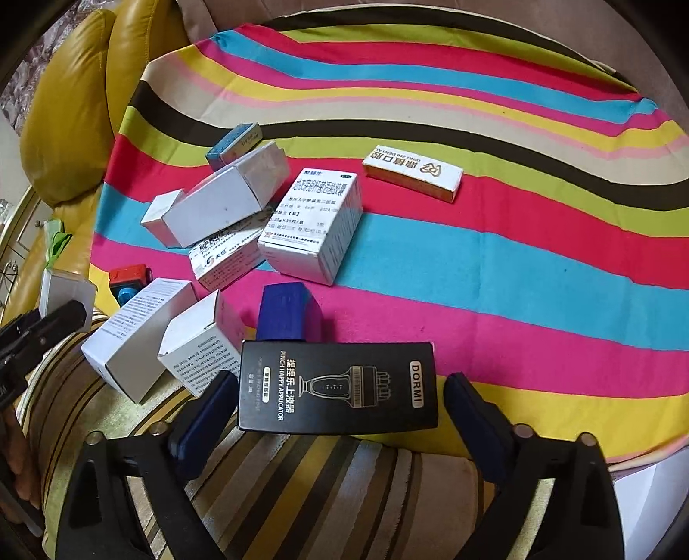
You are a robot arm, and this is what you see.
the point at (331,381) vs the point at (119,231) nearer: the point at (331,381)
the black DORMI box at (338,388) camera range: 3.9 inches
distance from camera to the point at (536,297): 5.6 inches
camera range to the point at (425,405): 3.8 inches
